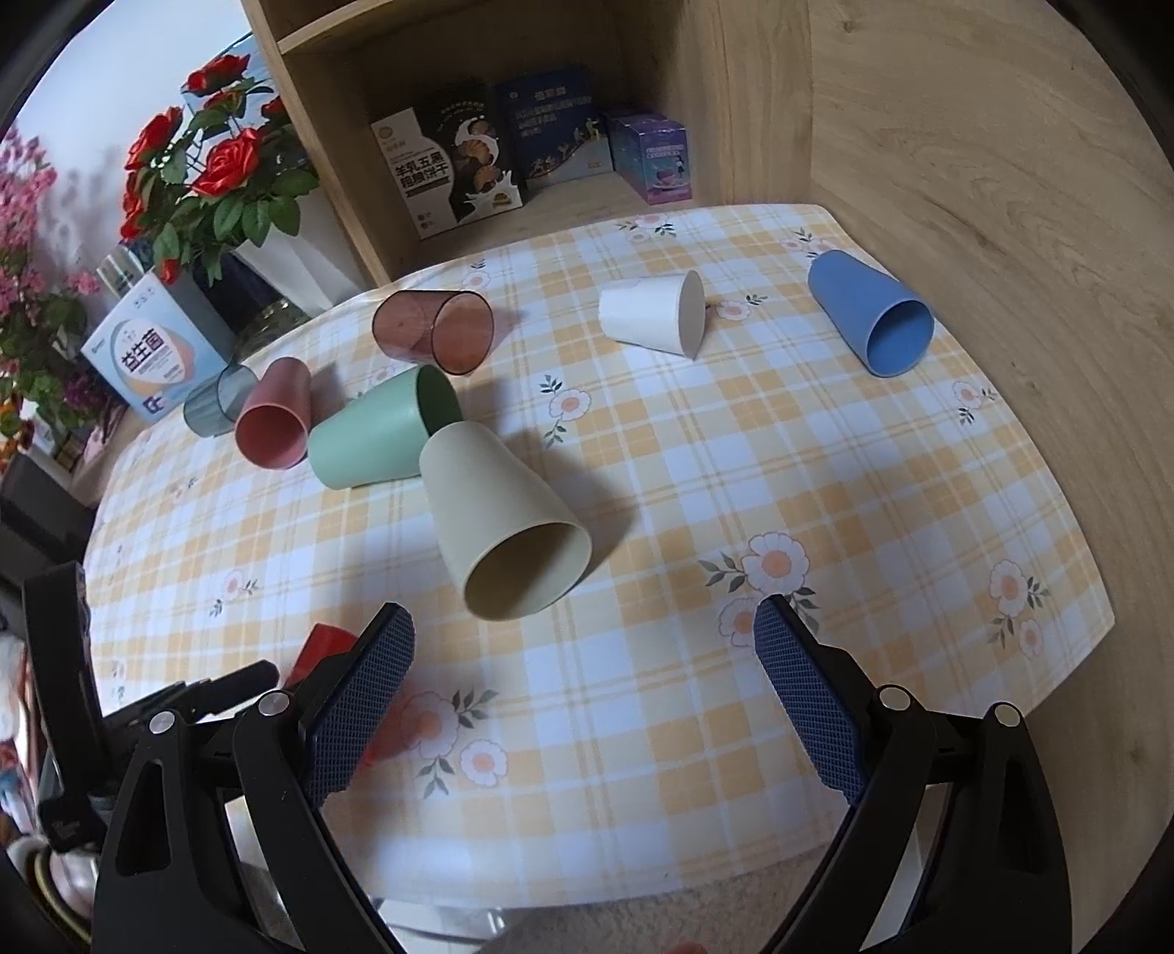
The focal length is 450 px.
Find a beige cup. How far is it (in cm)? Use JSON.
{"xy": [523, 528], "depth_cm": 19.4}
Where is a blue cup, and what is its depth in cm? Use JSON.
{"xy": [878, 316], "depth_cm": 24.4}
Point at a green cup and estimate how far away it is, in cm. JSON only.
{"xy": [373, 442], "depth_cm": 27.0}
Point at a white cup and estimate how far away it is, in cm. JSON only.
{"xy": [658, 312], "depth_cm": 29.1}
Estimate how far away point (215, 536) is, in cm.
33.3
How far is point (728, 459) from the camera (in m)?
0.27
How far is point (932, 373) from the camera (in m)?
0.28
